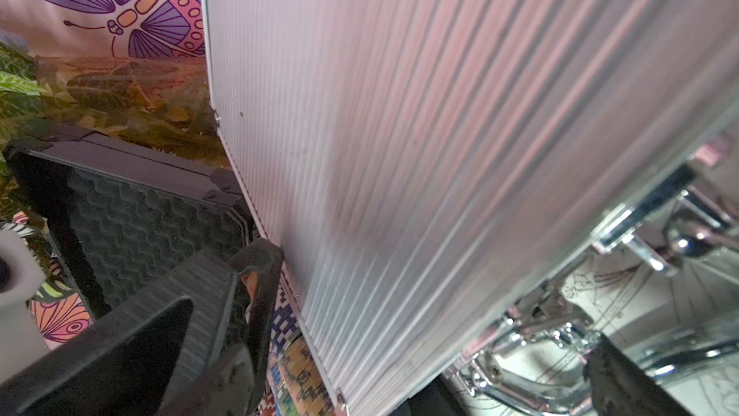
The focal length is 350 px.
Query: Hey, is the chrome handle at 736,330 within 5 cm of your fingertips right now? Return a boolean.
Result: False
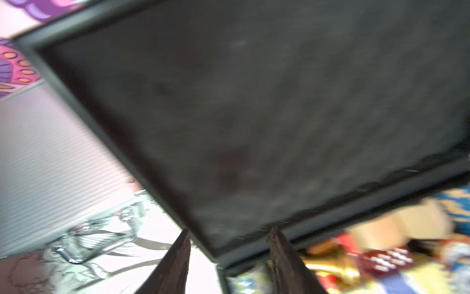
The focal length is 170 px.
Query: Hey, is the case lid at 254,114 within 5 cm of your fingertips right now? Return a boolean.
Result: False
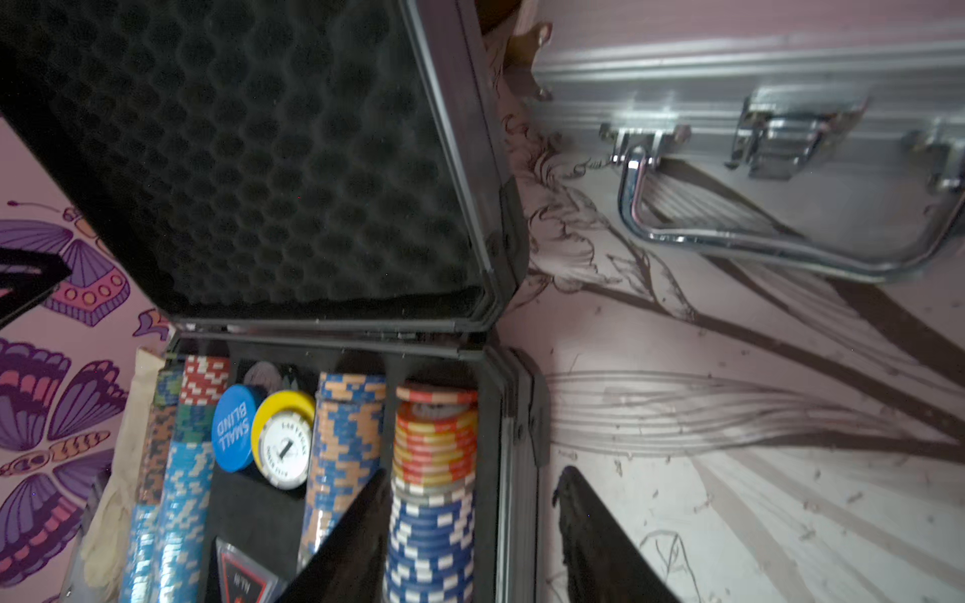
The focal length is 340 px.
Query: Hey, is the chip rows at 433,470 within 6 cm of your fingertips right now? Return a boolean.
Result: True
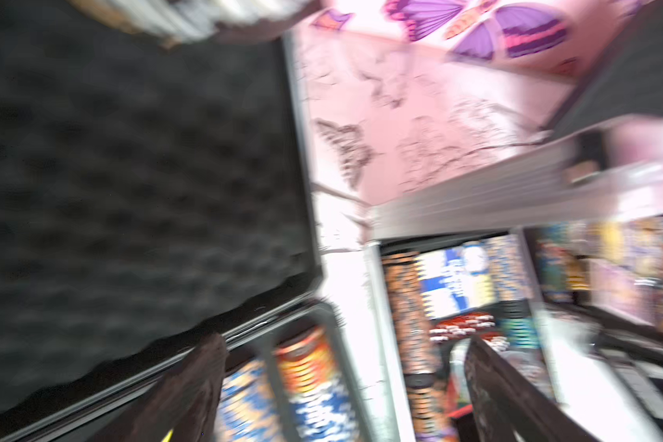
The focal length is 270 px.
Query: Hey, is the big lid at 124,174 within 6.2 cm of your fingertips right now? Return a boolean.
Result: False
